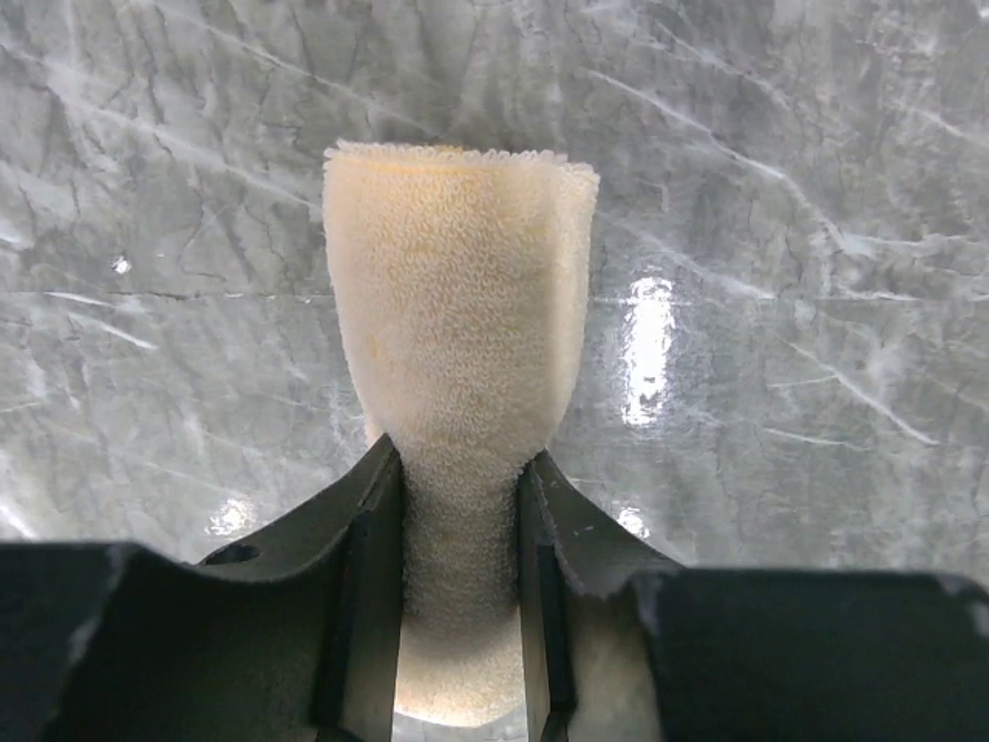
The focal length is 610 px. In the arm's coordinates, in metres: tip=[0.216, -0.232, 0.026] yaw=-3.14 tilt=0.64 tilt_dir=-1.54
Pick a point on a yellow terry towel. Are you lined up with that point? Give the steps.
Yellow terry towel: at (458, 248)
Going straight down, the gripper lands at: (468, 446)
Offset right in the picture ≈ 0.000 m
Offset up in the picture ≈ 0.049 m
Picture right, in the arm's axes = (cos(yaw), sin(yaw)) = (cos(-3.14), sin(-3.14)) = (-1.000, -0.002)
Picture up, in the arm's axes = (-sin(yaw), cos(yaw)) = (0.002, -1.000)
Move = offset right × picture right + offset up × picture up = 0.000 × (-1.000, -0.002) + 0.049 × (0.002, -1.000) = (0.000, -0.049) m
Goal = tip + move = (0.216, -0.232) + (0.000, -0.049) = (0.216, -0.281) m
Distance to move = √(0.000² + (-0.049)²) = 0.049 m
Lined up (within 0.02 m)? 0.049 ≥ 0.02, so no
